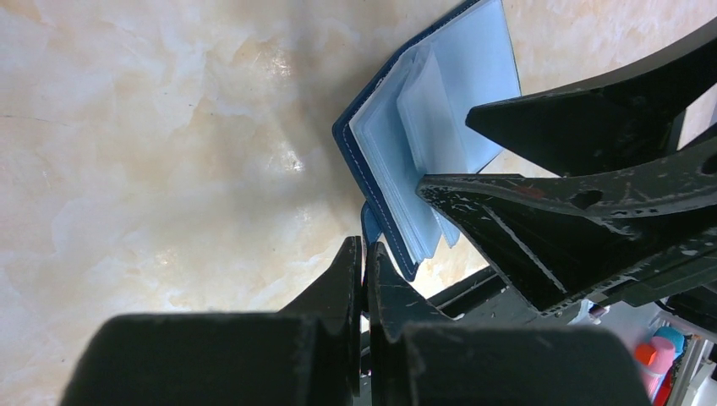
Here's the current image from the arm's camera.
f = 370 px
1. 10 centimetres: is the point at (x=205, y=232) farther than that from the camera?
Yes.
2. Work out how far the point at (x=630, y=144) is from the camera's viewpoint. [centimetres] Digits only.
16.6
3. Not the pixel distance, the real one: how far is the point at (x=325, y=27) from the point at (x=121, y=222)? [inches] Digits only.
4.8
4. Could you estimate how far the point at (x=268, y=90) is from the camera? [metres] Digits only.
0.162
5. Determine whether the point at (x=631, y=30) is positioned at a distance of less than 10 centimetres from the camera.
No.
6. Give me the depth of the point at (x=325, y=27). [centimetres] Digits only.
16.8
